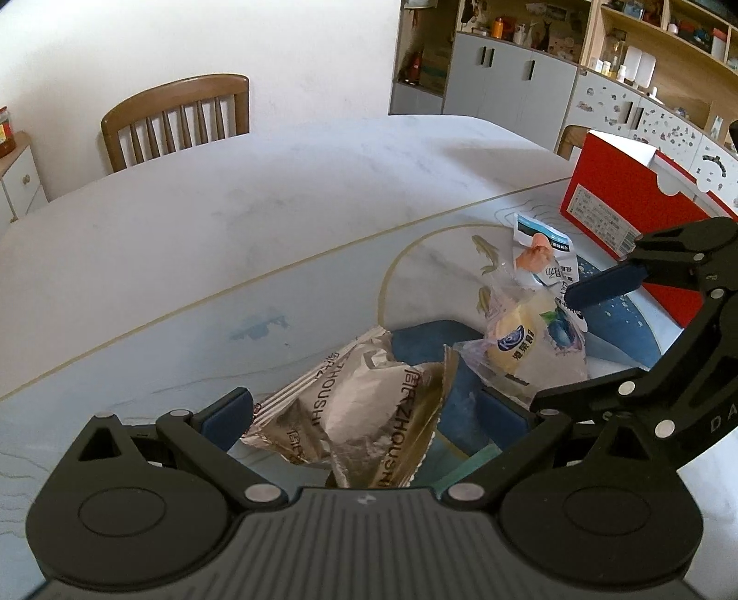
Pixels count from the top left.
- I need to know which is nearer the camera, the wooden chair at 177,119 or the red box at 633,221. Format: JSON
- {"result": "red box"}
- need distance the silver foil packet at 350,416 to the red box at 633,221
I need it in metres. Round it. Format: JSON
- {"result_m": 0.35}
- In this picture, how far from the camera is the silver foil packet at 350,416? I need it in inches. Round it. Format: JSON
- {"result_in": 5}
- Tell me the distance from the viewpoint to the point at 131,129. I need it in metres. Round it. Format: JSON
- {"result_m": 0.70}
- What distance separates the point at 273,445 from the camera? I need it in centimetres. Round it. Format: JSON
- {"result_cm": 14}
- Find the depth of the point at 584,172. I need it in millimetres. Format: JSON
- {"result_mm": 317}
